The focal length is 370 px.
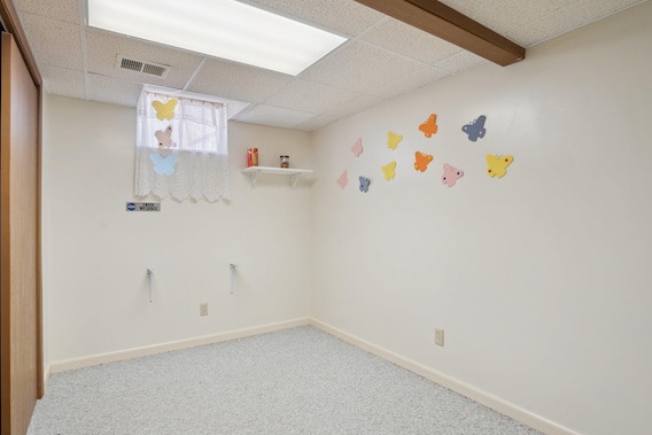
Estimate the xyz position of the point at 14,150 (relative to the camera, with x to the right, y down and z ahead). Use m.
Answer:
(-1.58, -0.34, 1.81)

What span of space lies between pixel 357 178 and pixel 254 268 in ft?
4.70

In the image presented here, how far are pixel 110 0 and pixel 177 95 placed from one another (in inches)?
55.9

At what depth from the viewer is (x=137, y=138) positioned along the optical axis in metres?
3.21

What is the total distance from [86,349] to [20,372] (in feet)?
4.03

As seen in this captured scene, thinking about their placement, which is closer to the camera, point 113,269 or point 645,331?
point 645,331

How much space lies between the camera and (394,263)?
3200 millimetres

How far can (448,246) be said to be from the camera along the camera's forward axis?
276 cm

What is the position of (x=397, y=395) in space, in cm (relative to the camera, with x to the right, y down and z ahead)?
(49, 123, 260)

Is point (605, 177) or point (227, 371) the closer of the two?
point (605, 177)

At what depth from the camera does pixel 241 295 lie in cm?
381

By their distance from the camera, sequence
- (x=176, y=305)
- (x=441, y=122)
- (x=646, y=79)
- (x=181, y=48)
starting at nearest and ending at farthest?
1. (x=646, y=79)
2. (x=181, y=48)
3. (x=441, y=122)
4. (x=176, y=305)

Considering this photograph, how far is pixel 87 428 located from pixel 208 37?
94.9 inches

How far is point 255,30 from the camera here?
2.14 meters

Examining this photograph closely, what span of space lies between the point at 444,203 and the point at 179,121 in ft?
7.92

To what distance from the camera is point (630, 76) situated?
1.88m

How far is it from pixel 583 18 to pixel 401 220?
1728 millimetres

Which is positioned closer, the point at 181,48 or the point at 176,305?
the point at 181,48

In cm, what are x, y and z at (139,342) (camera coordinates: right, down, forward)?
(-167, 112, 326)

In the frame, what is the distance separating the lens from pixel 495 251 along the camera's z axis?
246 centimetres

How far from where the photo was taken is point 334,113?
355 centimetres

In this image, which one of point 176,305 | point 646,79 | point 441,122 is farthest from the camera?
point 176,305

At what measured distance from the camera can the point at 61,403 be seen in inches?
94.1
